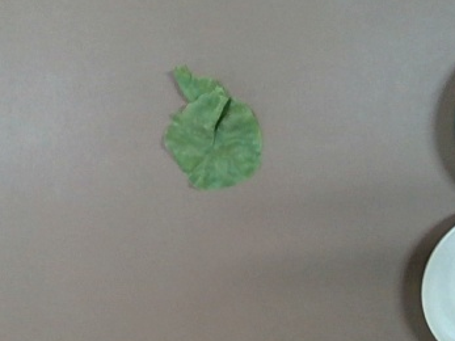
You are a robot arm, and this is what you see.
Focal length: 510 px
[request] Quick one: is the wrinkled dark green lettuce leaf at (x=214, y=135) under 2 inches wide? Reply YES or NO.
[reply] NO
